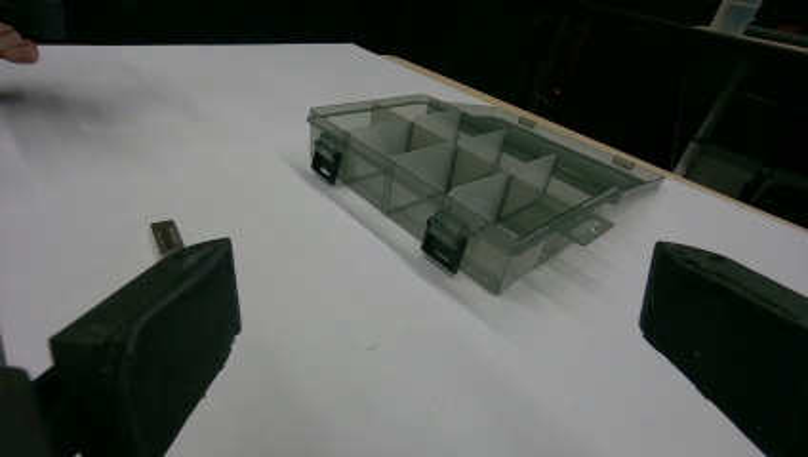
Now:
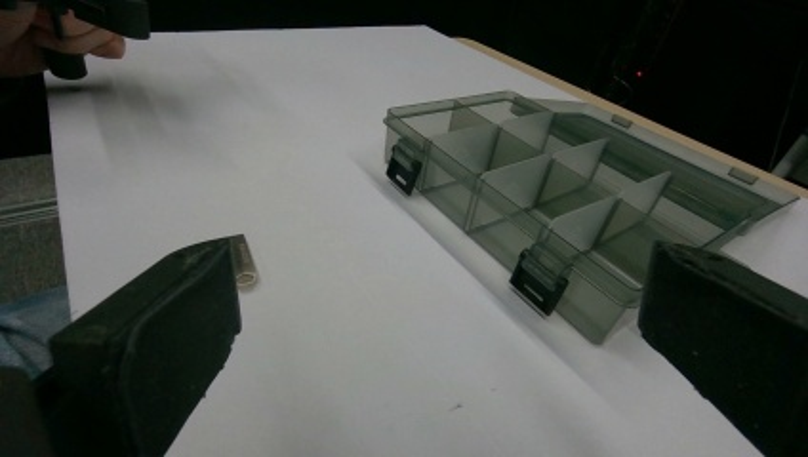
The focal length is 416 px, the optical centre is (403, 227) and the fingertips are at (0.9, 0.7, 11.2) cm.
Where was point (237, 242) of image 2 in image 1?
[166, 227]
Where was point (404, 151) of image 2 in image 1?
[326, 144]
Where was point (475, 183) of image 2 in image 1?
[388, 166]
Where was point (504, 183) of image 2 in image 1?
[414, 166]
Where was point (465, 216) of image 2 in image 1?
[382, 197]
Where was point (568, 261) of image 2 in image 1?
[466, 222]
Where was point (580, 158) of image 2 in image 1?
[483, 147]
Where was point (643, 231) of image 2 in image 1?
[540, 206]
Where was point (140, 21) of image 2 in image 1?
[57, 25]
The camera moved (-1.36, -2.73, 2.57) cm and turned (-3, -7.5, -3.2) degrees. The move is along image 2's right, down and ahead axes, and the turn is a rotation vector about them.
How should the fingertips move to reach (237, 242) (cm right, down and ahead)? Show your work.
Same point in image 1: (166, 227)
Lens distortion: small
Corrected for the turn = (166, 227) rotated by (3, 7.5, 3.2) degrees = (234, 195)
Disparity in y = 195 − 242 = -47 px
Pixels from centre = 195 − 227 = -32 px
Depth = (focal length × move down − pixels from centre × move ahead) ÷ disparity = (416 × (-2.73) − (-32) × 2.57) ÷ (-47) = (-1135.68 − (-82.24)) ÷ (-47) = -1053.44 ÷ (-47) = 22.4 cm
Right of the camera = (x − centre x) × depth ÷ focal length = (237 − 403) × 22.4 ÷ 416 = -8.9 cm
Down from the camera = (y − centre y) × depth ÷ focal length = (242 − 227) × 22.4 ÷ 416 = 0.8 cm
Offset = (right, down, depth) − fingertips = (-8.9, 0.8, 22.4) − (0.9, 0.7, 11.2) = (-9.8, 0.1, 11.2) cm
Between the fingers? no
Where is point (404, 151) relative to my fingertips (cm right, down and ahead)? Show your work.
Same point in image 1: (326, 144)
Lens distortion: small
Corrected for the turn = (326, 144) rotated by (3, 7.5, 3.2) degrees = (386, 120)
Disparity in y = 120 − 151 = -31 px
Pixels from centre = 120 − 227 = -107 px
Depth = (focal length × move down − pixels from centre × move ahead) ÷ disparity = (416 × (-2.73) − (-107) × 2.57) ÷ (-31) = (-1135.68 − (-274.99)) ÷ (-31) = -860.69 ÷ (-31) = 27.8 cm
Right of the camera = (x − centre x) × depth ÷ focal length = (404 − 403) × 27.8 ÷ 416 = 0.1 cm
Down from the camera = (y − centre y) × depth ÷ focal length = (151 − 227) × 27.8 ÷ 416 = -5.1 cm
Offset = (right, down, depth) − fingertips = (0.1, -5.1, 27.8) − (0.9, 0.7, 11.2) = (-0.8, -5.8, 16.6) cm
Between the fingers? no
